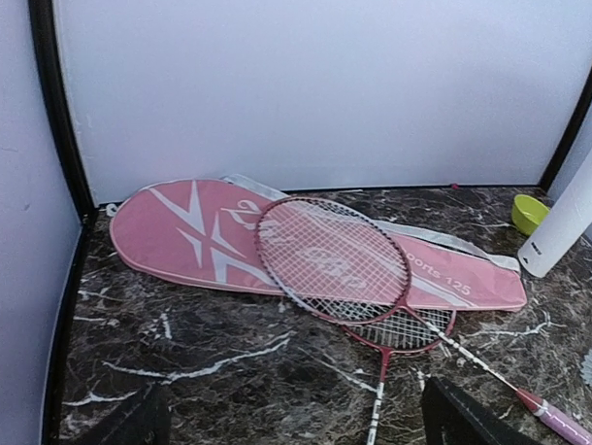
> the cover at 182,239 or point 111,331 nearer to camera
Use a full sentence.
Looking at the cover at 182,239 and point 111,331, what sits nearer the lens is point 111,331.
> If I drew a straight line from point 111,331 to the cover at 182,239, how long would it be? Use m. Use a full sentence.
Between point 111,331 and the cover at 182,239, the distance is 0.174 metres.
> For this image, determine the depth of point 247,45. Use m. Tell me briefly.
Point 247,45 is at a depth of 0.448 metres.
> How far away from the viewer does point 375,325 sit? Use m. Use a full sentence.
From the viewpoint of this photo, point 375,325 is 0.401 metres away.
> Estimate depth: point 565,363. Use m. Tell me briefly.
The camera depth at point 565,363 is 0.370 metres.
